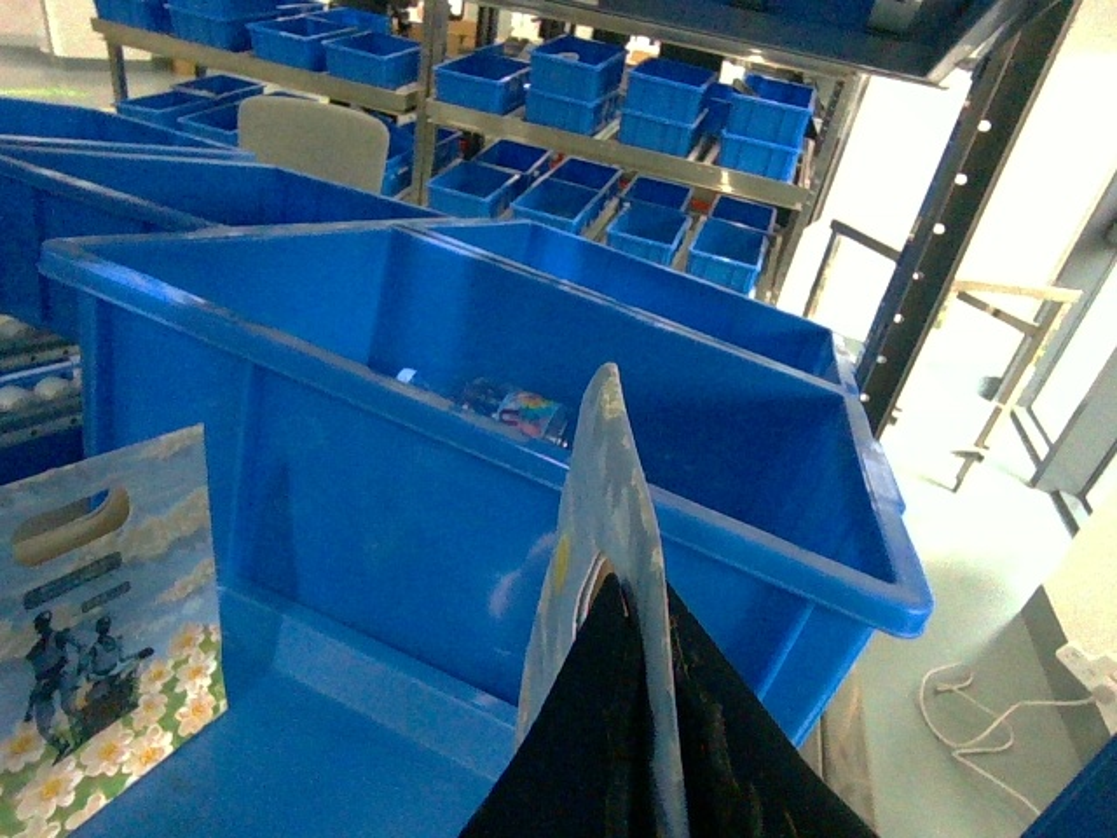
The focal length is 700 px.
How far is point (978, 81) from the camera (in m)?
0.65
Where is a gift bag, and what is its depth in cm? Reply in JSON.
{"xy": [110, 632], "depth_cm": 28.7}
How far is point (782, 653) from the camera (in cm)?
30.9
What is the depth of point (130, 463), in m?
0.28
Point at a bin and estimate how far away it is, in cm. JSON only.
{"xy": [386, 507], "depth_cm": 34.7}
